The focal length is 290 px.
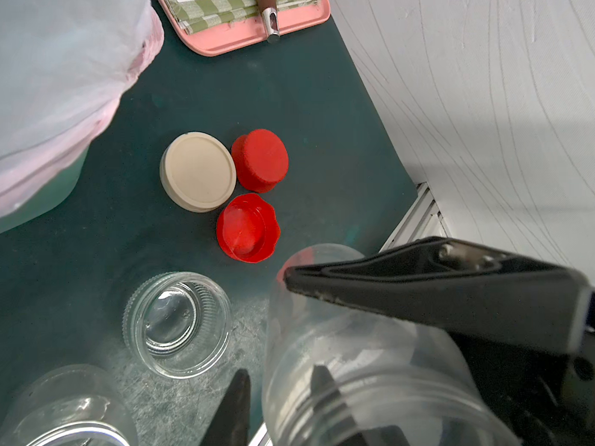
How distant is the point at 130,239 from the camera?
0.263 m

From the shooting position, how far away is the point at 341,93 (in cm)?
50.2

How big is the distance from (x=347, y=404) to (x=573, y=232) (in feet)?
2.210

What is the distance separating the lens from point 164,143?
11.72 inches

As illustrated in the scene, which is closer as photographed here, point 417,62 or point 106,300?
point 106,300

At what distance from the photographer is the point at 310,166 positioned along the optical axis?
43.0 cm

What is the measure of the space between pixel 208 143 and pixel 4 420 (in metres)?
0.269

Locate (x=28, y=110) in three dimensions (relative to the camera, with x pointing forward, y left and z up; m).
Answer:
(0.066, 0.066, 0.026)

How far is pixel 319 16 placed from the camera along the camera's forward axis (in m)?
0.491

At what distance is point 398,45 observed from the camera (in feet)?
1.736

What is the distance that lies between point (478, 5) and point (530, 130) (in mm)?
202

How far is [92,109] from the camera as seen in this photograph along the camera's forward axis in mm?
91

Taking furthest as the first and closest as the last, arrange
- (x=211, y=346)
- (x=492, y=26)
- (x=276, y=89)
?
1. (x=492, y=26)
2. (x=276, y=89)
3. (x=211, y=346)

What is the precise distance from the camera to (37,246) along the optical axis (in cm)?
21.9

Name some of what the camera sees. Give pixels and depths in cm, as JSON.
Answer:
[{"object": "beige lid", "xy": [199, 172], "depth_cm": 29.8}, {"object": "mat", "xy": [29, 290], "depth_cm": 21.2}, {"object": "short jar", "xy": [179, 323], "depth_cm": 27.7}]

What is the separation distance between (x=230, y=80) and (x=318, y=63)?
0.182 metres

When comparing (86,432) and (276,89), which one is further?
(276,89)

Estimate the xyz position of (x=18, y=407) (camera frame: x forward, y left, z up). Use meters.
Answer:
(0.198, 0.206, -0.128)
